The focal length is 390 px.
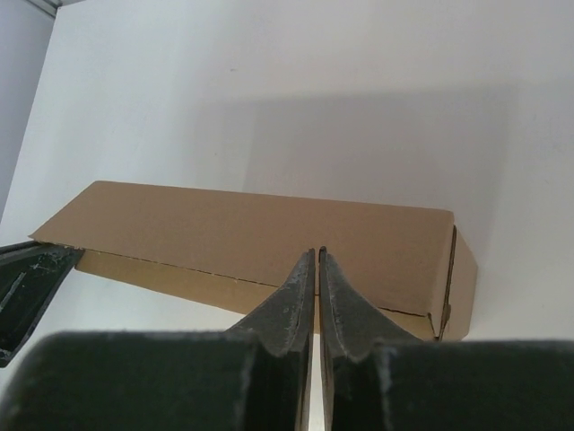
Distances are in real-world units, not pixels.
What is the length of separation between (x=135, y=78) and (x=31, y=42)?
340mm

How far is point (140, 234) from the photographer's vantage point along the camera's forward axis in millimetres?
237

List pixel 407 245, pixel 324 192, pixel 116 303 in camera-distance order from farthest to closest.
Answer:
pixel 116 303, pixel 324 192, pixel 407 245

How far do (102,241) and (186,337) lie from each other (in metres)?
0.234

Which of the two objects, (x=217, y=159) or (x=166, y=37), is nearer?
(x=217, y=159)

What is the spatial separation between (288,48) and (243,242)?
0.343 m

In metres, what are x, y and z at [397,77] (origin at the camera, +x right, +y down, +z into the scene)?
(0.114, -0.142, 0.389)

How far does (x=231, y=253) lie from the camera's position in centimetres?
19.8

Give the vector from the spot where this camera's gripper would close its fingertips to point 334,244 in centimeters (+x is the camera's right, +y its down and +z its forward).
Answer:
(1.1, -0.3, 3.3)

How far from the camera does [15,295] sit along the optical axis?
0.263m

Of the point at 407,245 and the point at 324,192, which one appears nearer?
the point at 407,245

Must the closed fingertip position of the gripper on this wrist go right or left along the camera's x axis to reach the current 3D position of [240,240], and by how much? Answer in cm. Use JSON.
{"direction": "left", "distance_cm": 3.5}

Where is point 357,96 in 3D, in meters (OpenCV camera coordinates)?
(0.076, -0.127, 0.408)

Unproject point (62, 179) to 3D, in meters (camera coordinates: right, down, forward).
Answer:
(-0.353, -0.057, 0.640)

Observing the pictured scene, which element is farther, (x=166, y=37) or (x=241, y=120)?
(x=166, y=37)

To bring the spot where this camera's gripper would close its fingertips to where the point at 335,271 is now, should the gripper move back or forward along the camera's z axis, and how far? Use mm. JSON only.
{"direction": "back", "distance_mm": 32}

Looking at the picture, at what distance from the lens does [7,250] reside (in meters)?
0.260

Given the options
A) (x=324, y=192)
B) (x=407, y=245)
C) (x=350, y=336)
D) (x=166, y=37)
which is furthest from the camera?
(x=166, y=37)

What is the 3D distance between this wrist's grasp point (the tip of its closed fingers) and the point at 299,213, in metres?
0.060

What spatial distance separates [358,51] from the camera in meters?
0.417

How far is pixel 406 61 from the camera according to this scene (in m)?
0.387

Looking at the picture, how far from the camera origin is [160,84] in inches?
22.46

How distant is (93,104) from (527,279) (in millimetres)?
649

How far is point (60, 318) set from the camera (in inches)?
22.69

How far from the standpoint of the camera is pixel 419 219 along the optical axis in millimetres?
177

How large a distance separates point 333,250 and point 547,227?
0.225m

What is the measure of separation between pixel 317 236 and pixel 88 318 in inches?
18.74
